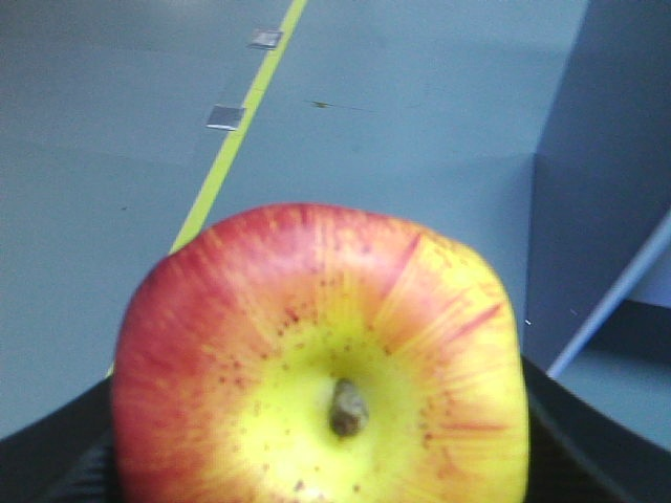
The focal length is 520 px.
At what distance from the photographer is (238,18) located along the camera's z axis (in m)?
2.12

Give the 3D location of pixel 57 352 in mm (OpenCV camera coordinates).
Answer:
(-715, 305, 1356)

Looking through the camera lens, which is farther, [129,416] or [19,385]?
[19,385]

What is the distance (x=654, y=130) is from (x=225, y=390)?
76.7 centimetres

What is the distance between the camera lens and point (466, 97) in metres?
1.77

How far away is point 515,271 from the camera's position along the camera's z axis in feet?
4.54

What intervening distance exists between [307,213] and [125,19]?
242.0 centimetres

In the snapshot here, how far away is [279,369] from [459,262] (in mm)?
39

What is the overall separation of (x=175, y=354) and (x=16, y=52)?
8.149ft

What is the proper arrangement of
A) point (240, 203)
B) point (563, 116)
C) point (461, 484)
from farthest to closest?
point (240, 203), point (563, 116), point (461, 484)

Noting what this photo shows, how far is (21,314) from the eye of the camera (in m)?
1.42

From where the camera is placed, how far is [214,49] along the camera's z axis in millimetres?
2017

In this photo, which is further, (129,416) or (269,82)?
(269,82)

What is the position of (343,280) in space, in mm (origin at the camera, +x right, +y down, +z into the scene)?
(2, 8, 91)

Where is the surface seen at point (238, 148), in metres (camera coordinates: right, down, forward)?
(-0.315, -0.288, 1.720)

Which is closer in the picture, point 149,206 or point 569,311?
point 569,311

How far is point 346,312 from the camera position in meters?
0.09

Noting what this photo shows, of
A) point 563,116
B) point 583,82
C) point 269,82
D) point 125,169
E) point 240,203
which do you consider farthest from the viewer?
point 269,82

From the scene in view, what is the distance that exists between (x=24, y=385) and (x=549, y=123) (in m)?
1.53

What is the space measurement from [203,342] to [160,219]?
61.66 inches

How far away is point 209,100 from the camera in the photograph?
1.85 meters

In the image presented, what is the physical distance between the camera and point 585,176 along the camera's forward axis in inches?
38.80

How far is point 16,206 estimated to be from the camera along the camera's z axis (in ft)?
5.38
